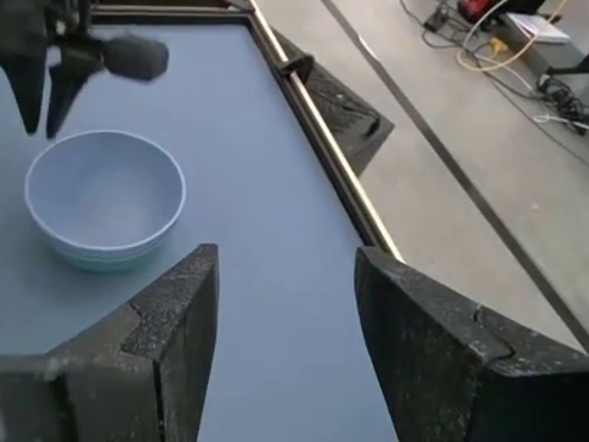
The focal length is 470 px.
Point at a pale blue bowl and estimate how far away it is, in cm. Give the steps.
Location: (103, 178)
Edge pixels: (40, 154), (165, 238)
Size in the image = √((165 - 40)² + (238 - 154)²) = 151 px
Physical size ≈ 15.4 cm
Depth = focal length · physical size / size in the image = 470 · 15.4 / 151 = 47.9 cm
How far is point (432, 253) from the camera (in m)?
1.644
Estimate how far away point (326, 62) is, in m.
2.217
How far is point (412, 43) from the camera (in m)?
2.526
